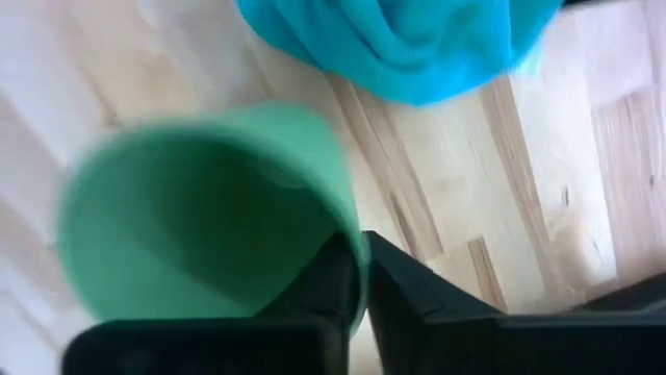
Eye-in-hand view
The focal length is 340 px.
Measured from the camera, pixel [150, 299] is 4.5 inches away.
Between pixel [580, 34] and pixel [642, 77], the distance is 2.1 inches.
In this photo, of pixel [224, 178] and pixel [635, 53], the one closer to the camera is pixel [224, 178].
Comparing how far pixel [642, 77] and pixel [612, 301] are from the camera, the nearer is pixel [642, 77].
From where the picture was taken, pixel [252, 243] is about 6.3 inches away.
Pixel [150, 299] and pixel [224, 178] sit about 2.7 inches from each other.
